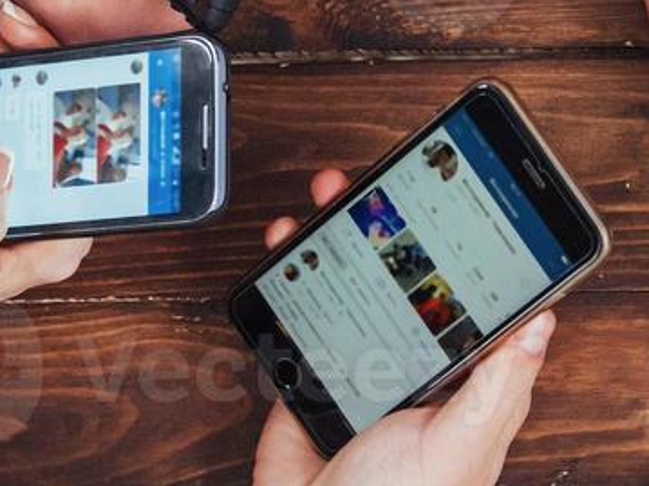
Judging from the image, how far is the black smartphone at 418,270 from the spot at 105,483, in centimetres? About 16.5 cm.
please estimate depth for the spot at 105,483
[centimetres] 94.5 cm, roughly.
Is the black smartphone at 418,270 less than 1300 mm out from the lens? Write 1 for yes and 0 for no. 1
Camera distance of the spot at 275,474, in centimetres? I'd say 92.2 cm.
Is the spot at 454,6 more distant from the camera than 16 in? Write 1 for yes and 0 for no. 1
